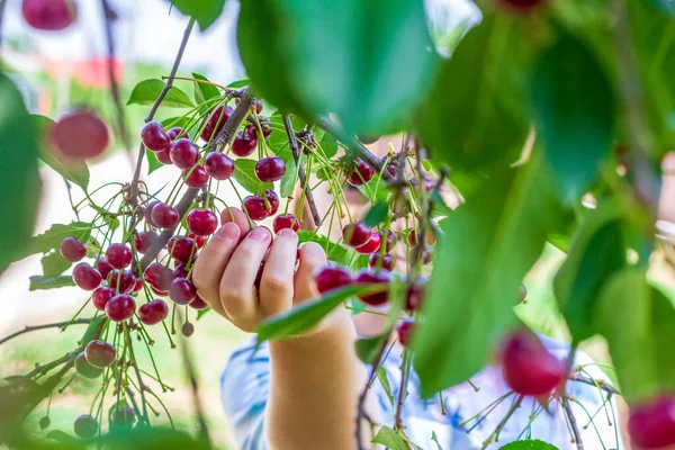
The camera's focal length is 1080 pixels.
**Range to the green leaf at (480, 272), in millimetres? Digits only.**
317

**does the red cherry at (530, 365) exceed 200 mm in distance from the camera**
Yes

**Camera-to-spot at pixel (486, 141) range, in millimetres? Digits only.**
316

**Tell me the distance between the camera and the spot at pixel (266, 37). I need it in millimetres. Digits only.**
315

**Tell me the distance from the viewpoint to the spot at pixel (496, 144). I need it in millimetres. Digits only.**
318

**Can you tell how far the spot at pixel (552, 120) is from the camera, in millimetres? Digits only.**
279

**How far is it from the red cherry at (530, 365) over to the green leaf at (480, 272), in millimetres? Digits only.**
34

